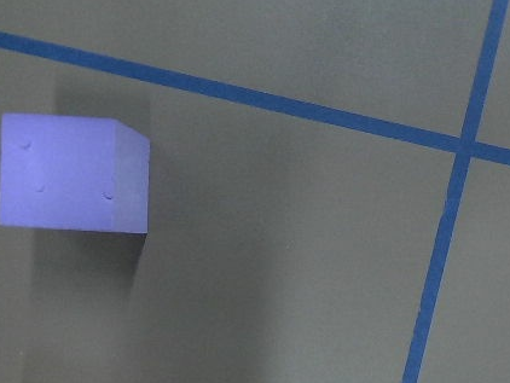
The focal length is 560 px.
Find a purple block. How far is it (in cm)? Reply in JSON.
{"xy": [74, 172], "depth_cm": 29.8}
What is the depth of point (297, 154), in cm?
35.9
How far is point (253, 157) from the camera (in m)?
0.36
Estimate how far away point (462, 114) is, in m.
0.36
